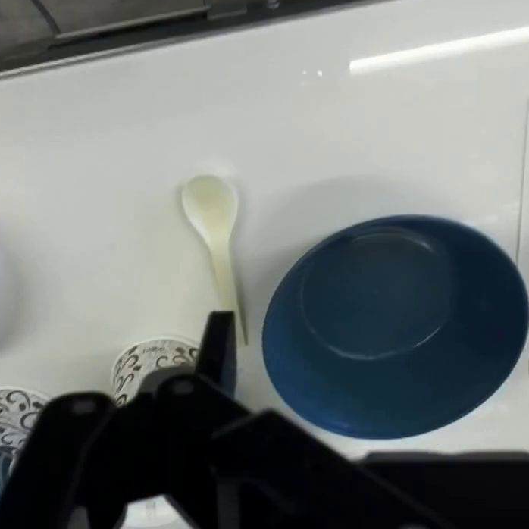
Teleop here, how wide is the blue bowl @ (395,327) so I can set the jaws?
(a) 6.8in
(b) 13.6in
(a) 6.8in
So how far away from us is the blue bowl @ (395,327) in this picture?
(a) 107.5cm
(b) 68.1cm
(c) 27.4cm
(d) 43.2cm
(d) 43.2cm
